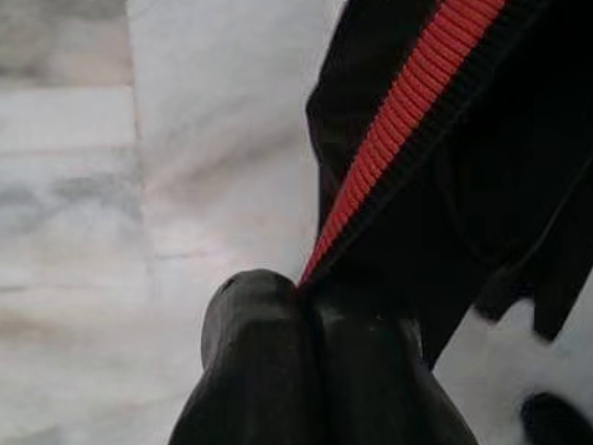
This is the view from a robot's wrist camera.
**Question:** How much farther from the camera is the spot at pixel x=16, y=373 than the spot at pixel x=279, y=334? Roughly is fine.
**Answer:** 638 mm

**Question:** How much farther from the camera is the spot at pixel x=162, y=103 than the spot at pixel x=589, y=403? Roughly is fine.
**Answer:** 192 mm

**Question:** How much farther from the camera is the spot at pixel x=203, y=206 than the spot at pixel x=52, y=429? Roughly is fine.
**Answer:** 124 mm

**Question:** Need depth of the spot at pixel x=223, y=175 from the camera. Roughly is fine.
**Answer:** 822 mm

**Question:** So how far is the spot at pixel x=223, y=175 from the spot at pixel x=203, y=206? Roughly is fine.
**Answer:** 54 mm

